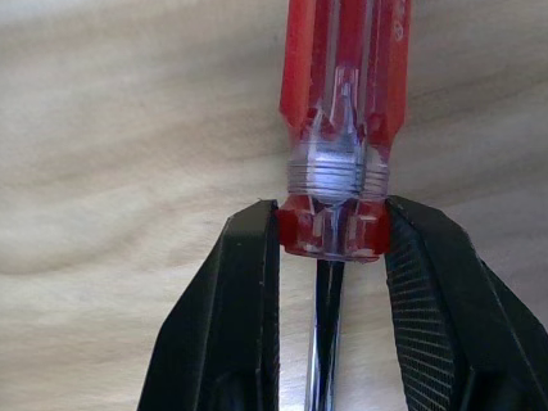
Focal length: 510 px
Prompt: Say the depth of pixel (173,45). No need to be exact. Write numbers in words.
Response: Thirteen centimetres.

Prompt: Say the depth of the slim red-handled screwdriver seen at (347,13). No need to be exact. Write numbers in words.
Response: Nine centimetres.

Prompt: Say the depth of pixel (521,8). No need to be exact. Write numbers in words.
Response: Eleven centimetres.

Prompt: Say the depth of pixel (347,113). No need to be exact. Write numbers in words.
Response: Nine centimetres.

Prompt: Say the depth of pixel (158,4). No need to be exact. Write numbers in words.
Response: Thirteen centimetres.

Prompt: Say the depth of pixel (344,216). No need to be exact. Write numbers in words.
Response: Nine centimetres.

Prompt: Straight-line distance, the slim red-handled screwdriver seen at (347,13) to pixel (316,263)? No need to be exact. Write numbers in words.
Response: Five centimetres.

